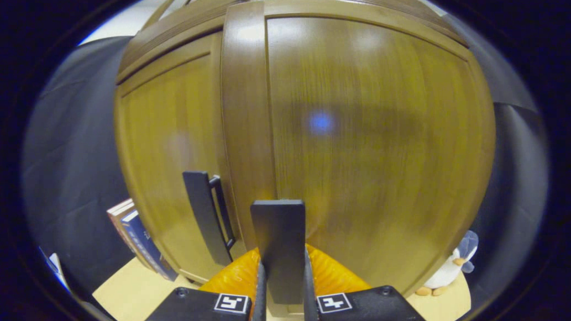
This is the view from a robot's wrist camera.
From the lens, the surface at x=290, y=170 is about 0.123 metres away.
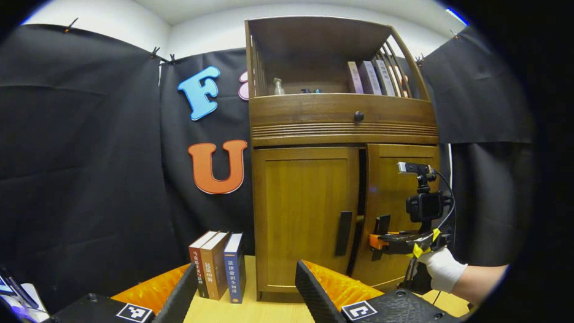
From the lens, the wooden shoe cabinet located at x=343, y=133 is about 0.467 metres away.
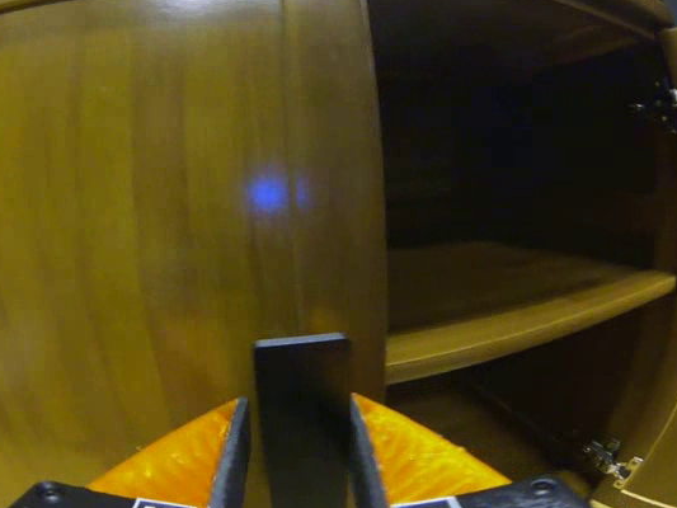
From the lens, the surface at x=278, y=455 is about 0.131 metres away.
